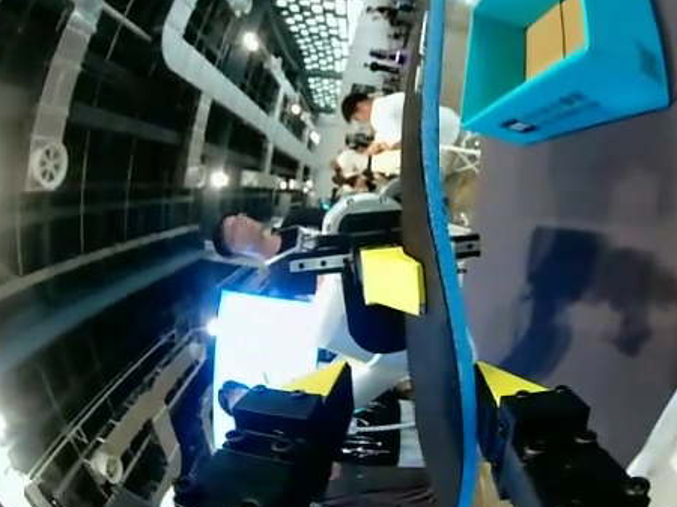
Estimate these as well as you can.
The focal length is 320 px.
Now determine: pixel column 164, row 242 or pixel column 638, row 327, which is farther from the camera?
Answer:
pixel column 164, row 242
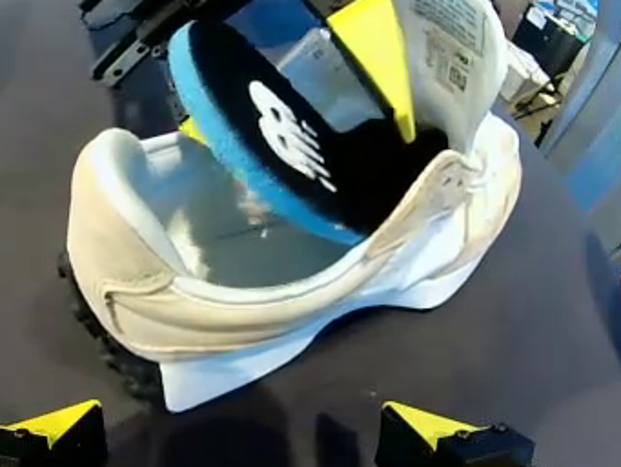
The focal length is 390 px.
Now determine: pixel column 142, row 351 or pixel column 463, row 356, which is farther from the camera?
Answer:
pixel column 463, row 356
